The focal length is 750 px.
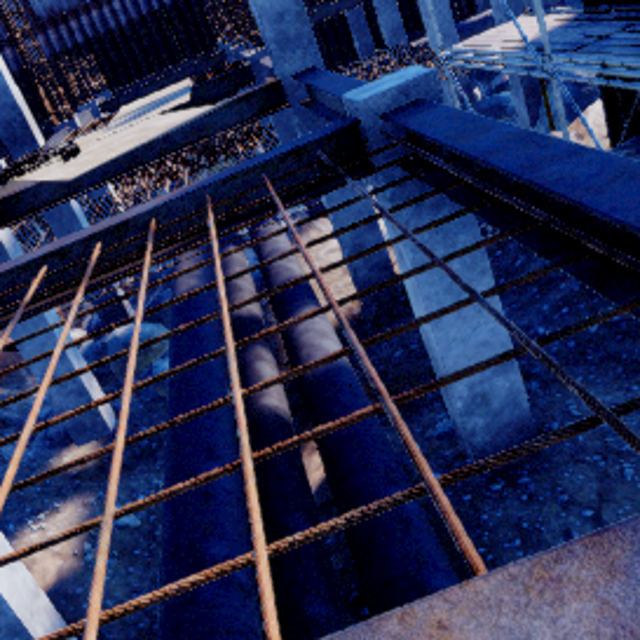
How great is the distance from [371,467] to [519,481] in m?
1.35

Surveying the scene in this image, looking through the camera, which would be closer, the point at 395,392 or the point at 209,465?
the point at 209,465

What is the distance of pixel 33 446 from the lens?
12555 mm

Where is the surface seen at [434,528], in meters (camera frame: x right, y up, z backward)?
(0.97, -1.80, -6.35)

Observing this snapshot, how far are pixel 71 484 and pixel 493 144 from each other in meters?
9.70

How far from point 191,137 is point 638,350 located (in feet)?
21.0

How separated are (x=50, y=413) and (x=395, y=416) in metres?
12.9

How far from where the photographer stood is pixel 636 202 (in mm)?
2615

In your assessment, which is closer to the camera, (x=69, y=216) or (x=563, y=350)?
(x=563, y=350)

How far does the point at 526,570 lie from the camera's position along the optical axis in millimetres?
1356

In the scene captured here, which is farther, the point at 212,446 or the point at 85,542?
the point at 85,542

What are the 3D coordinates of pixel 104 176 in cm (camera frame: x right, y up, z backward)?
(-304, 196, -1050)

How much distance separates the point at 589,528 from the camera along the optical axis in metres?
5.83

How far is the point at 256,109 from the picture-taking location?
10546mm

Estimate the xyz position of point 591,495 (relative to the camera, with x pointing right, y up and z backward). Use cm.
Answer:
(221, -146, -616)

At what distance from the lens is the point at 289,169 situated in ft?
19.4

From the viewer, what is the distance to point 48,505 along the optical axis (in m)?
11.1

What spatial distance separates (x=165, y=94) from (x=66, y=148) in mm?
5193

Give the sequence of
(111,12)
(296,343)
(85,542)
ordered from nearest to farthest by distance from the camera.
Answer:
(296,343)
(85,542)
(111,12)

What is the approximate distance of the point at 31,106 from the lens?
32530mm

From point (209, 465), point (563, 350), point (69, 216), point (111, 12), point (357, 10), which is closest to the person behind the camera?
point (209, 465)

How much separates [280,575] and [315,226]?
1063 cm

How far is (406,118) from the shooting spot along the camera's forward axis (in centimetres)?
515
